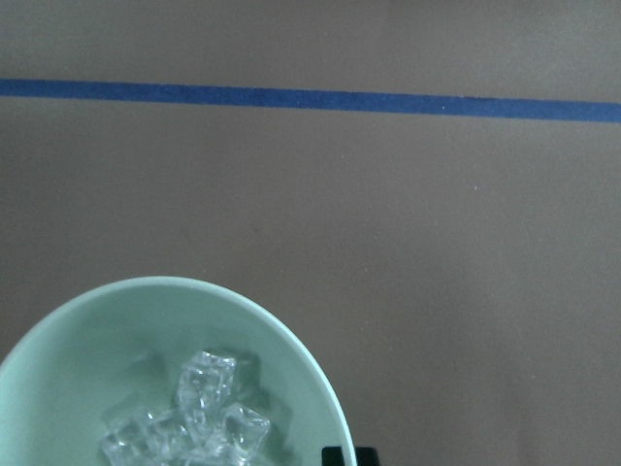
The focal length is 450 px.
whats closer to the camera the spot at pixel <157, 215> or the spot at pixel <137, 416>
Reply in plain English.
Measured from the camera, the closer of the spot at pixel <157, 215> and the spot at pixel <137, 416> is the spot at pixel <137, 416>.
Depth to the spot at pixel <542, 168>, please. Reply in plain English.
From where the picture was taken, the spot at pixel <542, 168> is about 8.2 inches away.
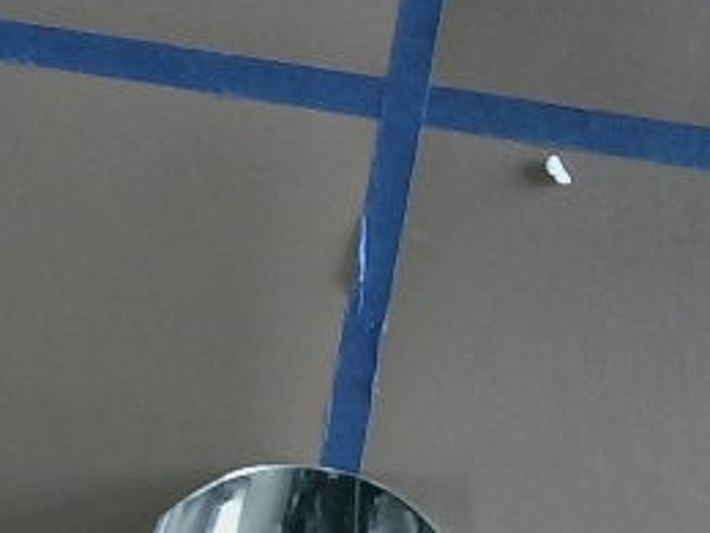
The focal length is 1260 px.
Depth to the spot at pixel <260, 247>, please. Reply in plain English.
From where the picture was taken, the spot at pixel <260, 247> is about 11.9 inches away.
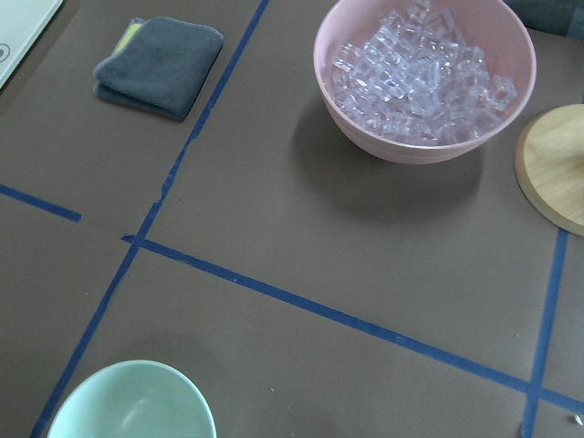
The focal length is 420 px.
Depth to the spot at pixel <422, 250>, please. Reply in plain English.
From where the picture was taken, the spot at pixel <422, 250> is about 16.5 inches away.
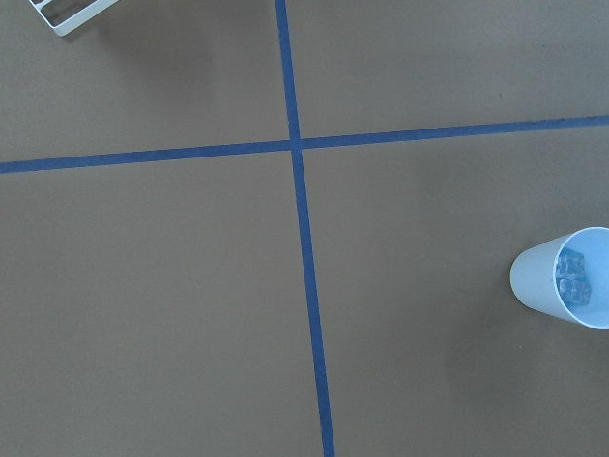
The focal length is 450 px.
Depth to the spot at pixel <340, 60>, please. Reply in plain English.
From where the picture was taken, the spot at pixel <340, 60> is about 16.8 inches away.
